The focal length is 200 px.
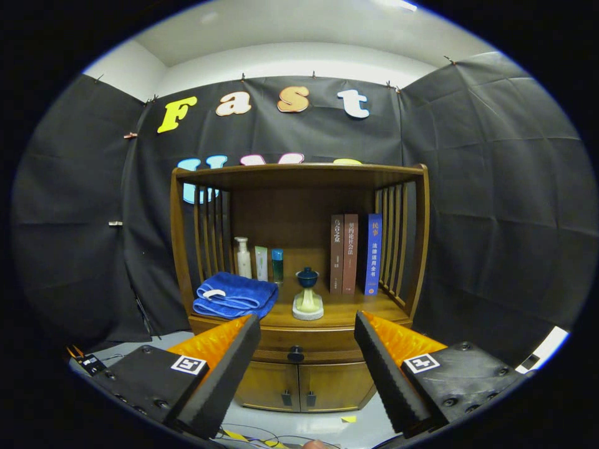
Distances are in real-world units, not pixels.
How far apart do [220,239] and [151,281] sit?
0.89 m

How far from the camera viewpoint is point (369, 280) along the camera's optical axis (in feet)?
1.77

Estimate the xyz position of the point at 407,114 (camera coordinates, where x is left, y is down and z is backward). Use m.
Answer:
(-0.742, -0.901, -1.084)

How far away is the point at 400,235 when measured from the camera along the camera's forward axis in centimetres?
47.8

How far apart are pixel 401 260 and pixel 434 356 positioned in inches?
17.95

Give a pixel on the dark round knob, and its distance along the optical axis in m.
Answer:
[295, 355], 0.331 m

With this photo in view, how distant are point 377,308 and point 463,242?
0.60 meters

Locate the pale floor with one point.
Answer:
(303, 428)

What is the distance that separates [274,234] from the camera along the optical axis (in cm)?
72.6

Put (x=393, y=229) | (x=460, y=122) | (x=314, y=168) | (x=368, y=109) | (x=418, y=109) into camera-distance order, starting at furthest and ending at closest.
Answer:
(x=368, y=109)
(x=418, y=109)
(x=460, y=122)
(x=393, y=229)
(x=314, y=168)

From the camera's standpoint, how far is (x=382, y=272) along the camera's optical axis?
1.880 feet

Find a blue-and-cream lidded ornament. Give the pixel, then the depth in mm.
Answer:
[307,294], 457 mm

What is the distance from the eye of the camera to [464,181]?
0.69 metres

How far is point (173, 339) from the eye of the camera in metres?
1.01

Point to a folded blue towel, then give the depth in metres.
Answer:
(234, 294), 0.439 metres

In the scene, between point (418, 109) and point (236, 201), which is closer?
point (236, 201)

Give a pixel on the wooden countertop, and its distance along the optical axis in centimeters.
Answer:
[340, 308], 46.6 centimeters

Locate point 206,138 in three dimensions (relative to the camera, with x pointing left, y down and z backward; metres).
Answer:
(0.585, -0.622, -1.086)

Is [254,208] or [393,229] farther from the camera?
[254,208]

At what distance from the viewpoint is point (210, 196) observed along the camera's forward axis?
0.60 meters

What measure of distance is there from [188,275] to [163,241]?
33.45 inches

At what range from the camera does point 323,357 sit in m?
0.36
